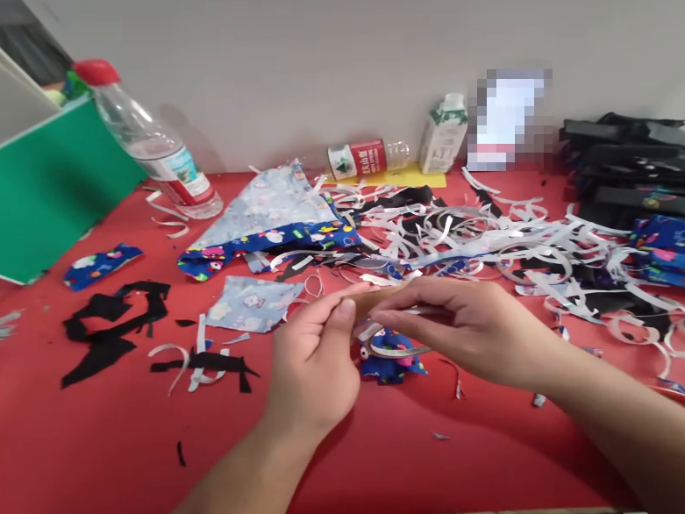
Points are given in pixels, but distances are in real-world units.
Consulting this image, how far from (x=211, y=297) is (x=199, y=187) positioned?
204mm

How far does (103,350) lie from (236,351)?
147 mm

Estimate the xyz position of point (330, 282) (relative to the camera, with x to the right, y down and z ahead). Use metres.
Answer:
(-0.014, 0.042, 0.331)

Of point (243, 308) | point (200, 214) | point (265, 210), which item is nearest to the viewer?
point (243, 308)

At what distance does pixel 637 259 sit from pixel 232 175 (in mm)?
655

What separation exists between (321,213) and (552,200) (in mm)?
353

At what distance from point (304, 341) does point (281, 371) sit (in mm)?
28

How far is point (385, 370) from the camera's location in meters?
0.24

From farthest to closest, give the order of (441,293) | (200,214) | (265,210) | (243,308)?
(200,214) > (265,210) > (243,308) > (441,293)

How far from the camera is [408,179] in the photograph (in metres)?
0.48

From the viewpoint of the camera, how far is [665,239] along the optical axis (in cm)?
32.0

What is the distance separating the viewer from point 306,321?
192mm

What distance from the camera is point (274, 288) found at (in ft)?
1.04

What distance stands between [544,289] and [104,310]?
1.670ft

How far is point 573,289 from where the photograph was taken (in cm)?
29.9

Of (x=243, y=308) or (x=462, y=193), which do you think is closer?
(x=243, y=308)

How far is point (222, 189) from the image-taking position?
0.54m

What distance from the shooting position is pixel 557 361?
14.8 centimetres

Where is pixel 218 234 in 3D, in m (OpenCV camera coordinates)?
(-0.166, -0.038, 0.371)

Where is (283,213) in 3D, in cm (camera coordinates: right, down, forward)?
(-8.2, -7.8, 38.6)

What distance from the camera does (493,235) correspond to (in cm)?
34.9

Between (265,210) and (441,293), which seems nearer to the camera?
(441,293)
